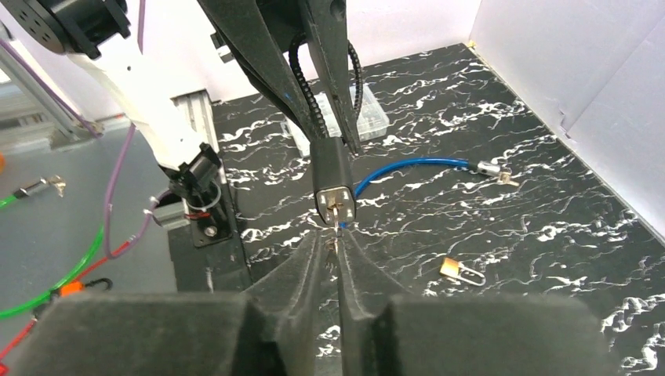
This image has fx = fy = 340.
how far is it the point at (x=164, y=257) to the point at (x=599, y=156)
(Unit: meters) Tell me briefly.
Measured in 3D, the distance from the point at (x=164, y=257) to the point at (x=599, y=156) is 0.867 meters.
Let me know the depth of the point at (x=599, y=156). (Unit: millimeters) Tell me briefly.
Measured from the camera, the point at (x=599, y=156) is 687 millimeters away.
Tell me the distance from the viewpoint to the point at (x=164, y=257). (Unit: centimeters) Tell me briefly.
The point at (x=164, y=257) lies at roughly 59.5 centimeters from the camera.
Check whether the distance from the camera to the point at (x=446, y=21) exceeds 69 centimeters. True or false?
true
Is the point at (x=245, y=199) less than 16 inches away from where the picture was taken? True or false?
false
